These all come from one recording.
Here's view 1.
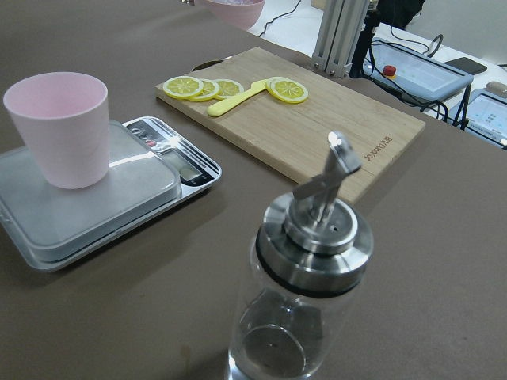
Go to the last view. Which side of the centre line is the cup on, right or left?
left
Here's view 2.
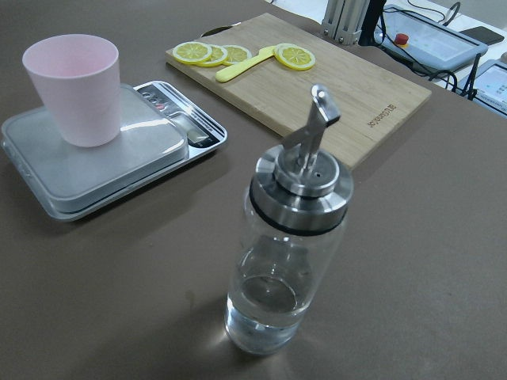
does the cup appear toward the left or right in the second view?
left
